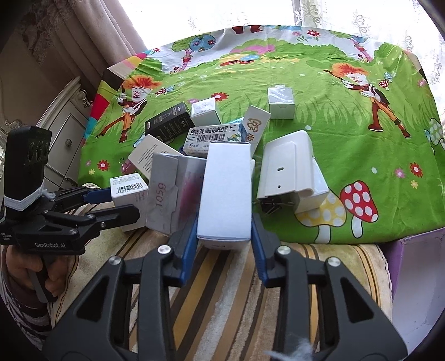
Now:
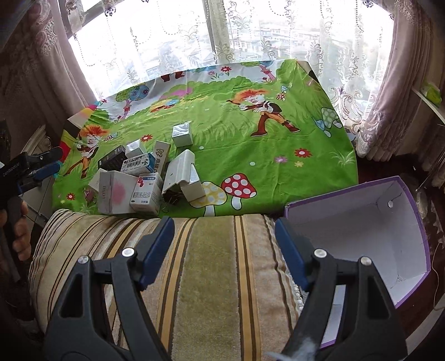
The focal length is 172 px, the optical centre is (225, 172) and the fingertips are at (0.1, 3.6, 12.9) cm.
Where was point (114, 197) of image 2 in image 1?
[182, 207]
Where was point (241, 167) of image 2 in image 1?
[362, 172]
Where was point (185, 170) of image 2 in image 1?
[310, 169]
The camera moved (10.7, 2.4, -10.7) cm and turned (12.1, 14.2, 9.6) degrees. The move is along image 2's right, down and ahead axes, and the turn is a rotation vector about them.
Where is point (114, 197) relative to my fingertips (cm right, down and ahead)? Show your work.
Match in image 1: (182, 207)
Lens distortion: noticeable, but triangulation still works here
Corrected for the turn = (182, 207) rotated by (-12.1, -14.2, -9.6) degrees = (138, 265)
Disparity in y = 265 − 197 = 68 px
Pixels from centre = 265 − 172 = 93 px
Depth = (focal length × move down − pixels from centre × move ahead) / disparity = (172 × 2.4 − 93 × (-10.7)) / 68 = (412.8 − (-995.1)) / 68 = 1407.9 / 68 = 20.7 cm
Right of the camera ≈ -15.8 cm
Down from the camera ≈ 3.5 cm
From the fingertips = (right, down, depth) − fingertips = (-15.8, 3.5, 20.7) − (0.1, 3.6, 12.9) = (-15.9, -0.1, 7.8) cm
Between the fingers? no
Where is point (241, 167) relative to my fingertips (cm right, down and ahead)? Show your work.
Match in image 1: (362, 172)
Lens distortion: too large to triangulate
Depth ≈ 32.1 cm
Right of the camera = (x − centre x) × depth / focal length = (241 − 225) × 32.1 / 172 = 3.0 cm
Down from the camera = (y − centre y) × depth / focal length = (167 − 172) × 32.1 / 172 = -0.9 cm
From the fingertips = (right, down, depth) − fingertips = (3.0, -0.9, 32.1) − (0.1, 3.6, 12.9) = (2.9, -4.5, 19.2) cm
Between the fingers? no
